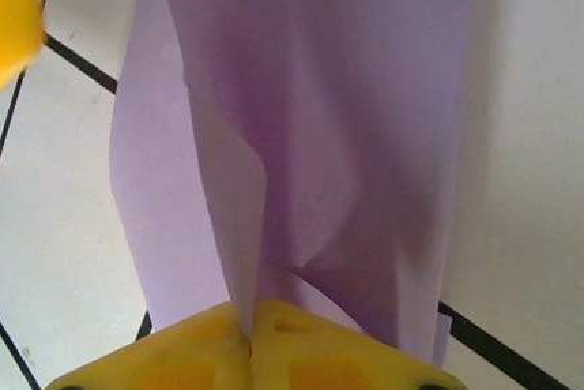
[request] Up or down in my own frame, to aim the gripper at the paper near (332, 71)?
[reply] Up.
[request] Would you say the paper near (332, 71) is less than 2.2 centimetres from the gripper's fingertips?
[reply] No.
